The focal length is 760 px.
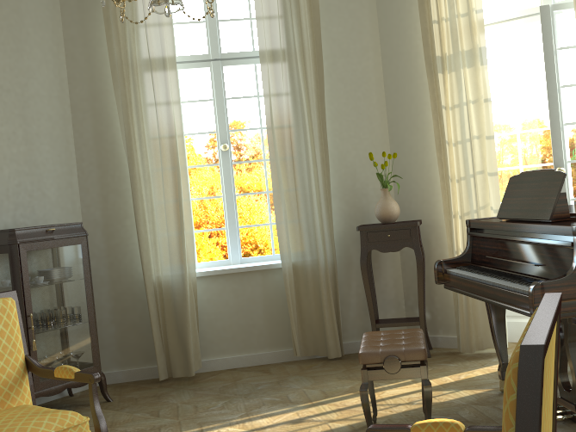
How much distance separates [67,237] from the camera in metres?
5.64

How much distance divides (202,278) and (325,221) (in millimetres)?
1158

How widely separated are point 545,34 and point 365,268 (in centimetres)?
231

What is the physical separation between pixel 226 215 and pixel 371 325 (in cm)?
163

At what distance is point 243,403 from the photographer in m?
5.41

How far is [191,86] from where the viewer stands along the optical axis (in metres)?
6.83

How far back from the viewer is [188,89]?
22.4 feet

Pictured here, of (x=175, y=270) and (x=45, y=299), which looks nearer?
(x=45, y=299)

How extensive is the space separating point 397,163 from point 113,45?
8.53 ft

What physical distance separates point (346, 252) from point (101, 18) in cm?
288

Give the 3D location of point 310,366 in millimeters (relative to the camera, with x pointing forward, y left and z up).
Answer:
(6360, -187, -1250)

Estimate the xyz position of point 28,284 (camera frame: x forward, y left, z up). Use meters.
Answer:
(5.37, 1.81, -0.48)

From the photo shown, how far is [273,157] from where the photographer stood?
6.42 meters

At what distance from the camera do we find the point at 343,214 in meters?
6.68

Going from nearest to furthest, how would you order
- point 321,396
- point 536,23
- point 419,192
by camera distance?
1. point 321,396
2. point 536,23
3. point 419,192

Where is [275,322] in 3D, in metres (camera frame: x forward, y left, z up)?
(6.62, 0.10, -0.92)

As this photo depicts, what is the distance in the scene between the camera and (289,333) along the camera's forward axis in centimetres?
664

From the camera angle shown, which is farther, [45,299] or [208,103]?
[208,103]

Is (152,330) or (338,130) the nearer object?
(152,330)

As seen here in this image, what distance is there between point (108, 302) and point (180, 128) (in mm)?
1579

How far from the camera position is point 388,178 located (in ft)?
22.1

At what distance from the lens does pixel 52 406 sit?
5.88 meters

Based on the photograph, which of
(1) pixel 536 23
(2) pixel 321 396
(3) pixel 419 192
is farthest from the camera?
(3) pixel 419 192
